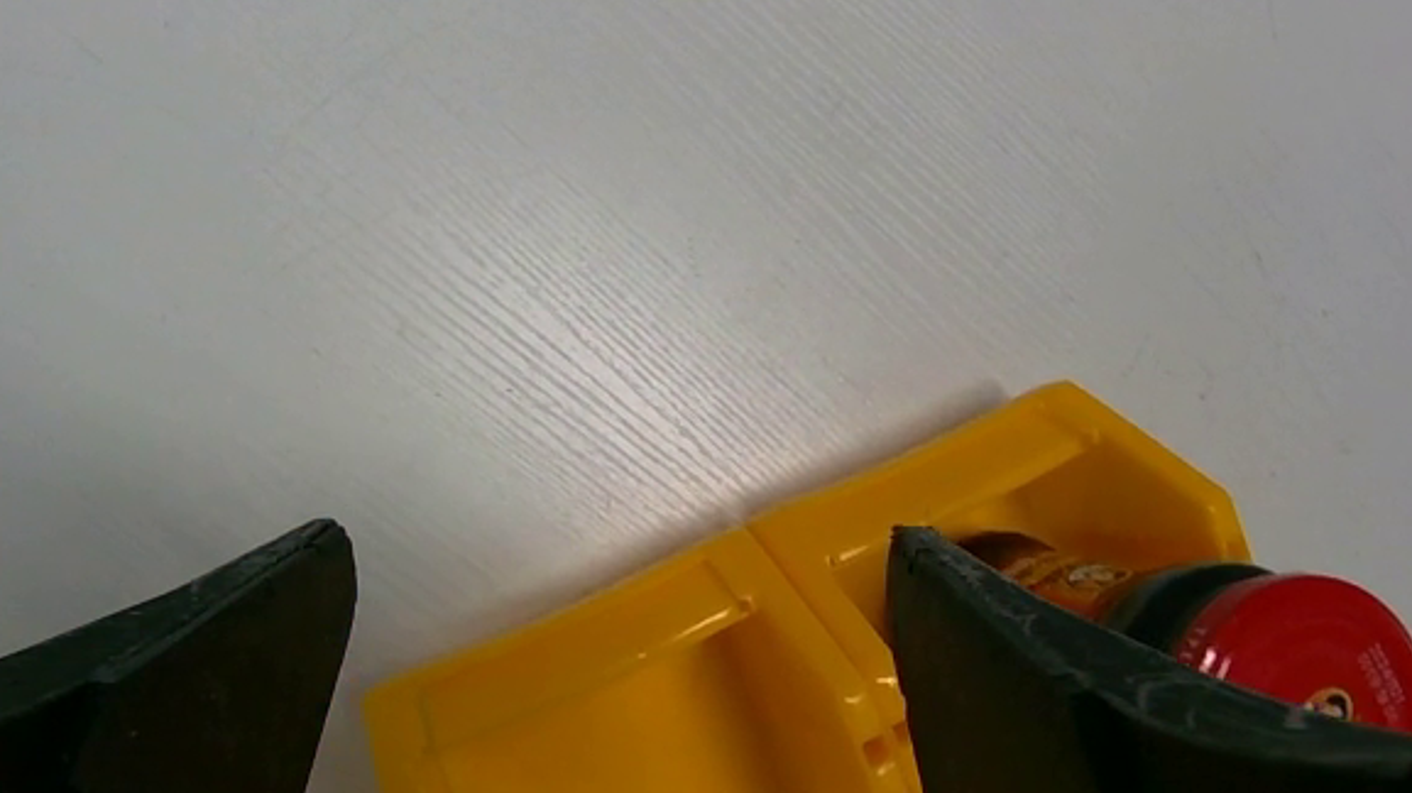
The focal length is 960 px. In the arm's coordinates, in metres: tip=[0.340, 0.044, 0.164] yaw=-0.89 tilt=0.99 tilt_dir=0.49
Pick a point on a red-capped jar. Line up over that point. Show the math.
Red-capped jar: at (1312, 642)
Where the gripper would land: (498, 526)
Error right in the image ≈ 0.154 m
Error up in the image ≈ -0.022 m
Image right, in the arm's axes = (cos(yaw), sin(yaw)) = (cos(-0.89), sin(-0.89)) = (0.629, -0.777)
Image up, in the arm's axes = (-sin(yaw), cos(yaw)) = (0.777, 0.629)
Move = error right · image right + error up · image up = 0.154 · (0.629, -0.777) + (-0.022) · (0.777, 0.629) = (0.080, -0.133) m
Target = tip + move = (0.340, 0.044) + (0.080, -0.133) = (0.420, -0.089) m
Length of the move = √(0.080² + (-0.133)²) = 0.155 m
Already lined up (within 0.02 m)? 0.155 ≥ 0.02, so no
